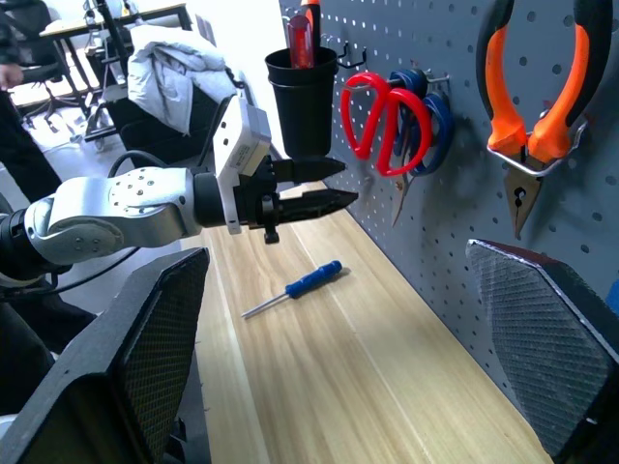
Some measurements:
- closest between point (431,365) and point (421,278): point (431,365)
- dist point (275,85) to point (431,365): 35 centimetres
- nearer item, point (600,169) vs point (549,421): point (549,421)
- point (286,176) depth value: 37 centimetres
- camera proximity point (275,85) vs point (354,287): point (275,85)
